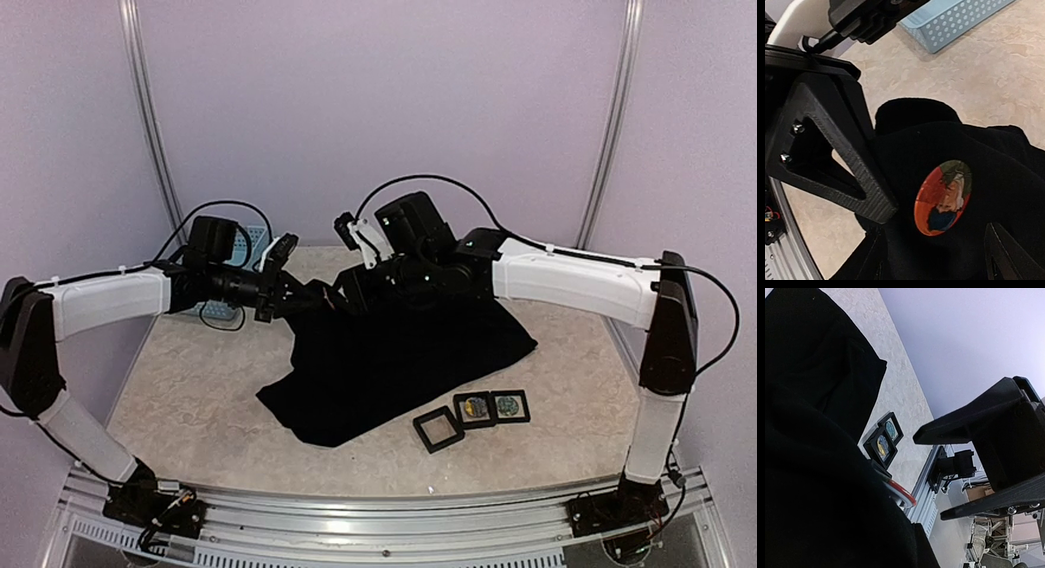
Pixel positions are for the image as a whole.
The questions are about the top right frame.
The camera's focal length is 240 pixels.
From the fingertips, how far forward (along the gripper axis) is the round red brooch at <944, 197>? 0.9 inches
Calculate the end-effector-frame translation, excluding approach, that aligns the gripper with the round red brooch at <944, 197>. right 0.2 inches, up 0.1 inches
